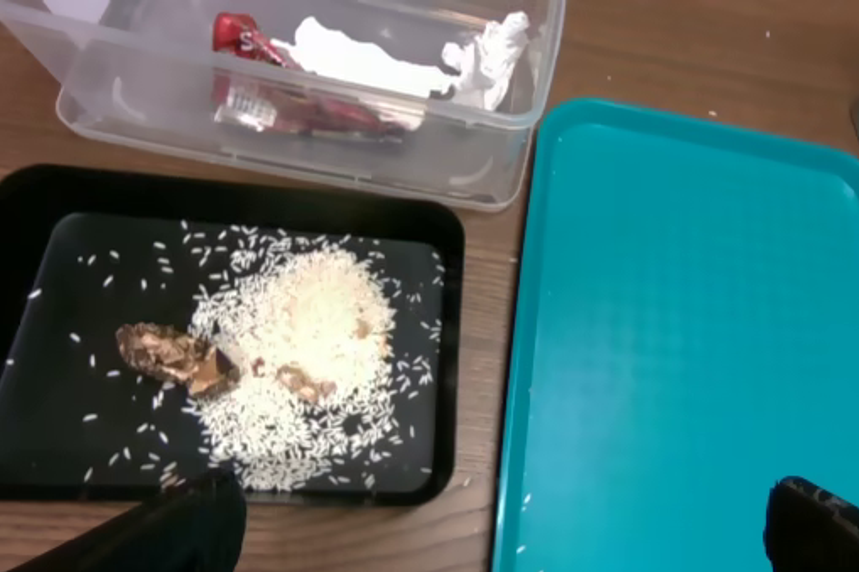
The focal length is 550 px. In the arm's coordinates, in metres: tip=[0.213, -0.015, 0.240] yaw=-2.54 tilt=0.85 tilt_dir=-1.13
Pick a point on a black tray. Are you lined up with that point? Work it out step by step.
Black tray: pixel (64, 213)
Spot straight below the gripper: (429, 514)
Gap right in the picture ≈ -0.238 m
Gap up in the picture ≈ 0.174 m
Picture right, in the arm's axes = (cos(yaw), sin(yaw)) = (cos(-2.54), sin(-2.54)) = (-0.824, -0.566)
Picture up, in the arm's axes = (-sin(yaw), cos(yaw)) = (0.566, -0.824)
Move = gap right × picture right + gap up × picture up = -0.238 × (-0.824, -0.566) + 0.174 × (0.566, -0.824) = (0.295, -0.009) m
Goal = tip + move = (0.213, -0.015) + (0.295, -0.009) = (0.508, -0.024) m
Distance to move = √(0.295² + (-0.009)²) = 0.295 m
Lined up (within 0.02 m)? 0.295 ≥ 0.02, so no
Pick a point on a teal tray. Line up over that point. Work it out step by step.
Teal tray: pixel (718, 372)
Spot straight below the gripper: (429, 514)
Gap right in the picture ≈ 0.195 m
Gap up in the picture ≈ 0.094 m
Picture right, in the arm's axes = (cos(yaw), sin(yaw)) = (cos(-2.54), sin(-2.54)) = (-0.824, -0.566)
Picture up, in the arm's axes = (-sin(yaw), cos(yaw)) = (0.566, -0.824)
Move = gap right × picture right + gap up × picture up = 0.195 × (-0.824, -0.566) + 0.094 × (0.566, -0.824) = (-0.107, -0.188) m
Goal = tip + move = (0.213, -0.015) + (-0.107, -0.188) = (0.106, -0.203) m
Distance to move = √((-0.107)² + (-0.188)²) = 0.216 m
Already lined up (within 0.02 m)? 0.216 ≥ 0.02, so no
